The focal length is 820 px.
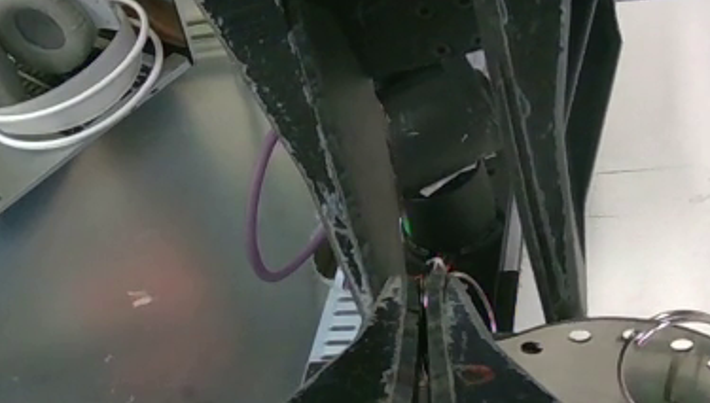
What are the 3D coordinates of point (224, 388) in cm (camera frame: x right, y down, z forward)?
(-8.1, 11.8, 52.8)

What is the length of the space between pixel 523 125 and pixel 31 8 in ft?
2.55

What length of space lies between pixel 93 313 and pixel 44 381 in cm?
5.8

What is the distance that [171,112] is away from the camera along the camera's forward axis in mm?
777

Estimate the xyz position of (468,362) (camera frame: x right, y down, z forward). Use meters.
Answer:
(0.014, 0.019, 0.098)

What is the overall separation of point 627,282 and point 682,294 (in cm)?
3.3

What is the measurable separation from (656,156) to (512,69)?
0.44 metres

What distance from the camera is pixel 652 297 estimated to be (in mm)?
467

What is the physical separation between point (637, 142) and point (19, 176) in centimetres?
52.4

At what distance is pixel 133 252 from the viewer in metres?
0.65

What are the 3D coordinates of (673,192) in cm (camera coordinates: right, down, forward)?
(20.9, -0.6, 51.7)

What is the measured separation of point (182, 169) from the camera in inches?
27.87

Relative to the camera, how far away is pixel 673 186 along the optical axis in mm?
521

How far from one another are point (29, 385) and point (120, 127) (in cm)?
28.0

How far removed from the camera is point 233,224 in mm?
637

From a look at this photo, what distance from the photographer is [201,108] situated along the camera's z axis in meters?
0.77

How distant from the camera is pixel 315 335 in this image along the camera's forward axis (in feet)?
1.76

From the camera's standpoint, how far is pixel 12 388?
23.19 inches
